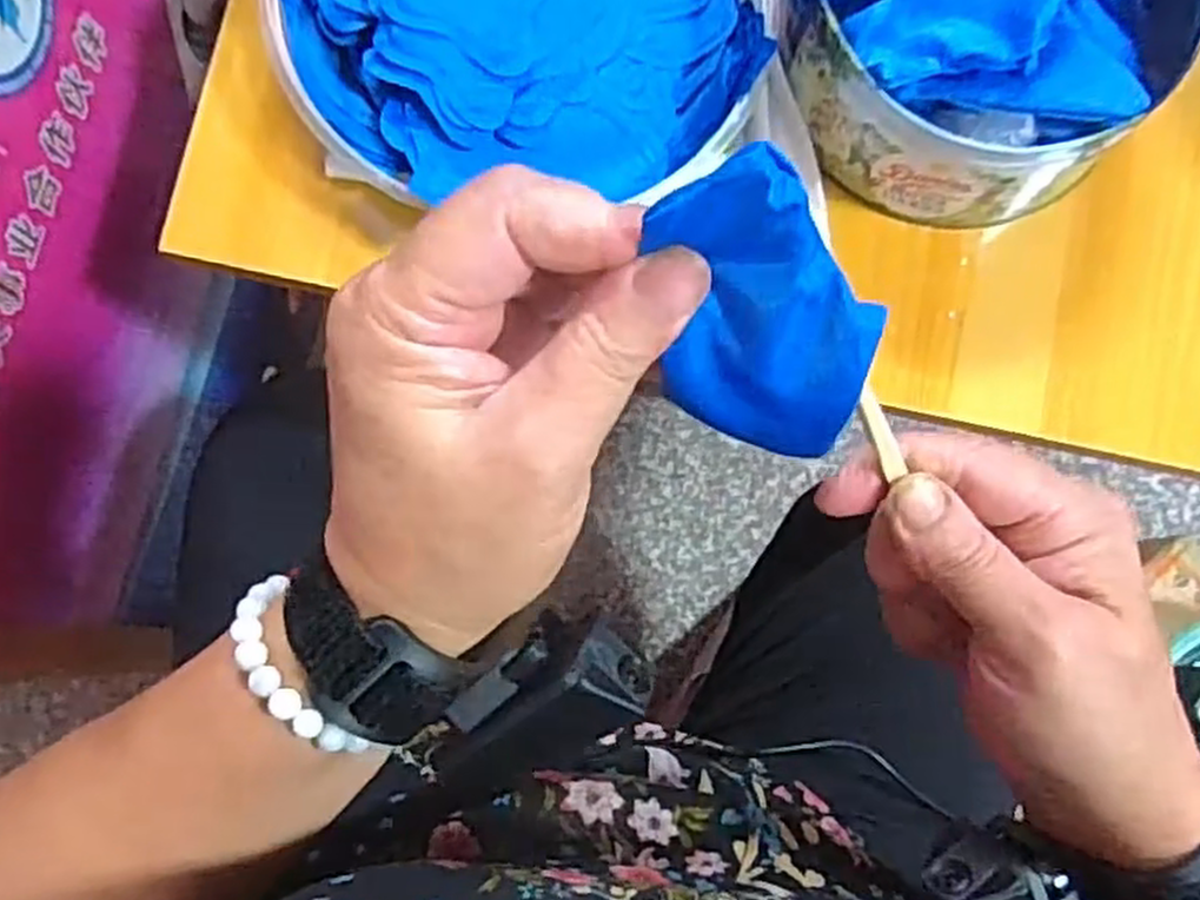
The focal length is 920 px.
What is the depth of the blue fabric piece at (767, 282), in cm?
21.2
